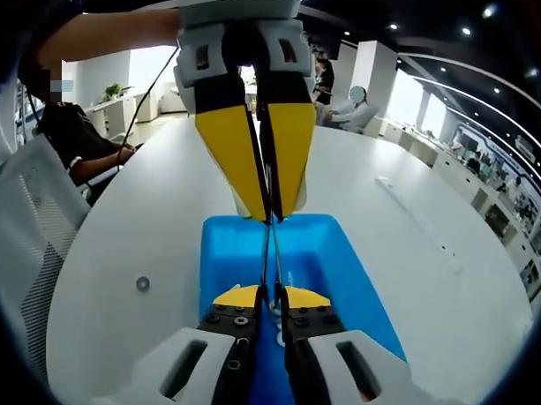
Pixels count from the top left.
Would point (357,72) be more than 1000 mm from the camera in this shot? Yes
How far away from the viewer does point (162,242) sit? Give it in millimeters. 183
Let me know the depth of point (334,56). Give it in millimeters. 1272
